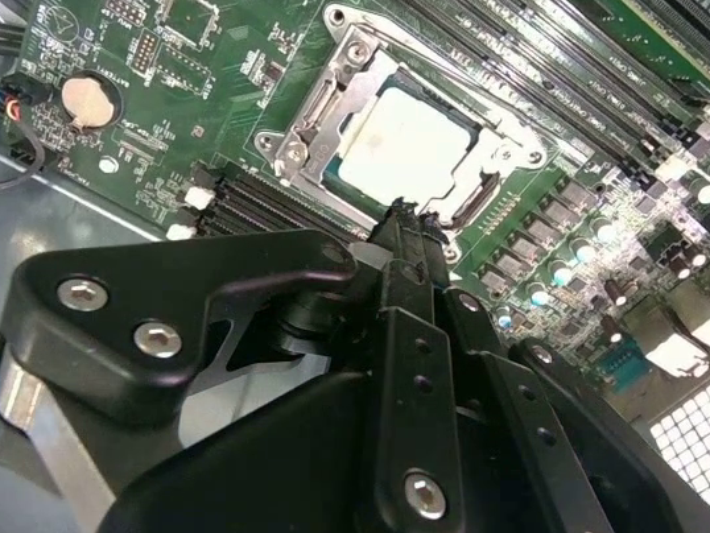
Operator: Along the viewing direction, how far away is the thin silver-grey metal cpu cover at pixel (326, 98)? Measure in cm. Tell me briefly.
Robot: Around 19.7 cm.
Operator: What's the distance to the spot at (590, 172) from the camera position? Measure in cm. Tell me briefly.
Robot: It's about 21.1 cm away.
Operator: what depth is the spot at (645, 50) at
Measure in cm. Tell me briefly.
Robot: Maybe 17.0 cm.
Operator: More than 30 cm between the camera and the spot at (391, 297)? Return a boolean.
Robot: False
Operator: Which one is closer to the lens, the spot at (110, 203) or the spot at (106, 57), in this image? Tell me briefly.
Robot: Closer: the spot at (106, 57)
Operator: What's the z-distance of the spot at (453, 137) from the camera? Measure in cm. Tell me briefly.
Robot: It's 19.9 cm away.
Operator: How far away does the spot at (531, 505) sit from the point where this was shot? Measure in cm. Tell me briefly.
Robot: Roughly 7.1 cm.
